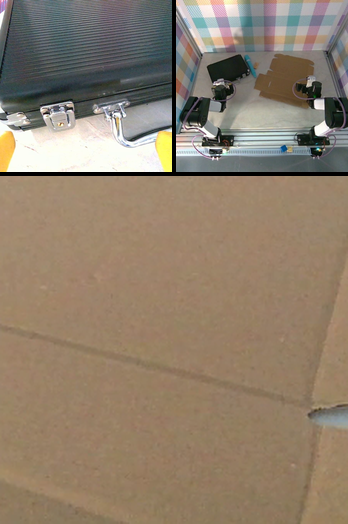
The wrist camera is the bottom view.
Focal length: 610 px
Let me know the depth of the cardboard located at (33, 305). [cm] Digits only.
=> 22.0
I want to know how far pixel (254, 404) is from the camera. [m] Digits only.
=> 0.191
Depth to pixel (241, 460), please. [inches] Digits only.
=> 7.0
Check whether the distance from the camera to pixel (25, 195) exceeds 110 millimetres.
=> yes
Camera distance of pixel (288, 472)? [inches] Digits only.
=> 6.9
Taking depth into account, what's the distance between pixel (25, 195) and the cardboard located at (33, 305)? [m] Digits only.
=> 0.069
